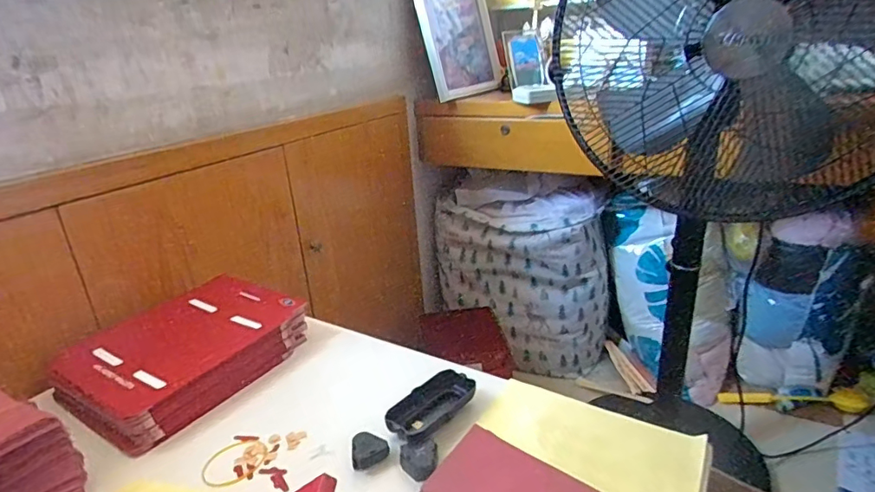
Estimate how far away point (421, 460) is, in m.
0.501
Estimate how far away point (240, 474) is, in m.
0.528
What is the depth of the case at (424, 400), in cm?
57.6
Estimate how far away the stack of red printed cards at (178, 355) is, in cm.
68.1
